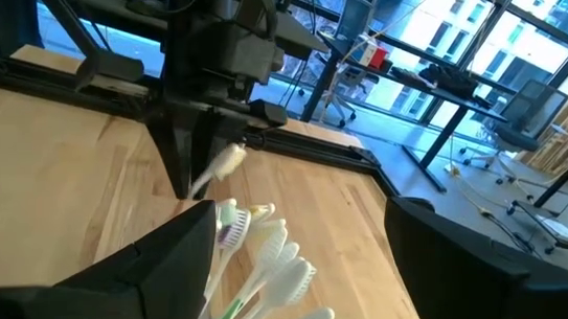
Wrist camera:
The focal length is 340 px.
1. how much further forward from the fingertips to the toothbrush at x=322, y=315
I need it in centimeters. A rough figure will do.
4 centimeters
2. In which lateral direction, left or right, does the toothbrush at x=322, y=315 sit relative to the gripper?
Right
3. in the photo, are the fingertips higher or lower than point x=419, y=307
Higher
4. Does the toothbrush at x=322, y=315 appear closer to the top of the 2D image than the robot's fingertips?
No
